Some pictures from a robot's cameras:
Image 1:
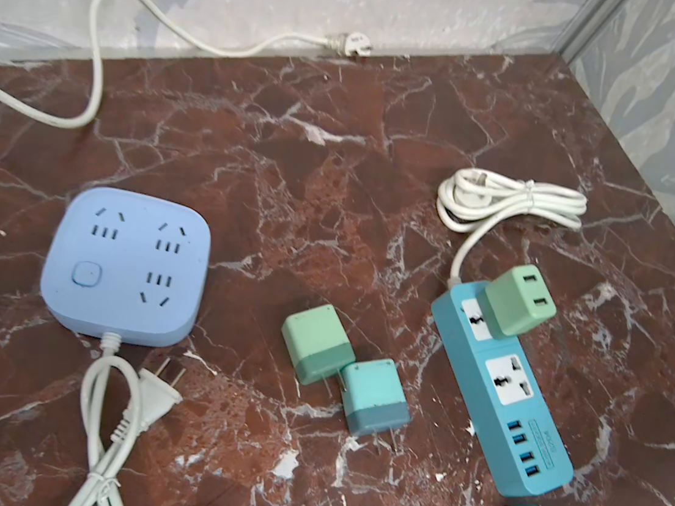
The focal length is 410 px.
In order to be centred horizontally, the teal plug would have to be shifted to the left.
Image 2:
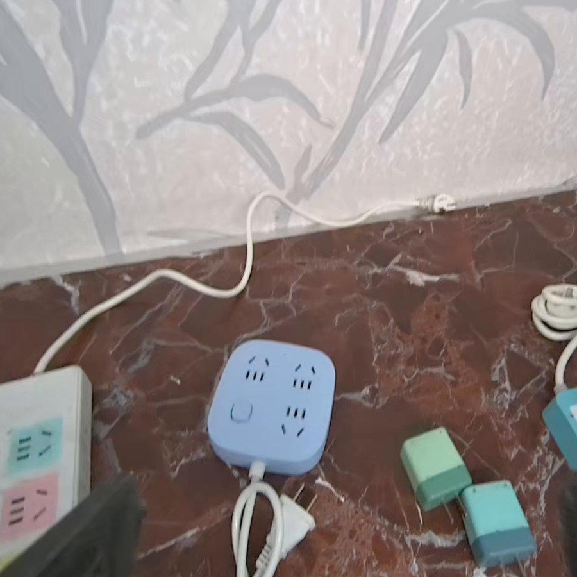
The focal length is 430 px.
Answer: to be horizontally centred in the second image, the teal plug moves left.
